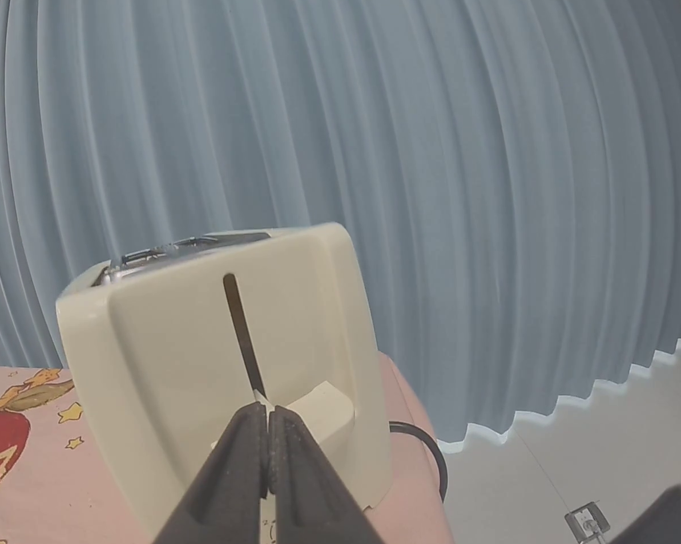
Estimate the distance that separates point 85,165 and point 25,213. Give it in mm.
about 301 millimeters
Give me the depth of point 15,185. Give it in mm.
about 606 millimeters
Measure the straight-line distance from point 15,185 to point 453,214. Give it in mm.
about 1456 millimeters
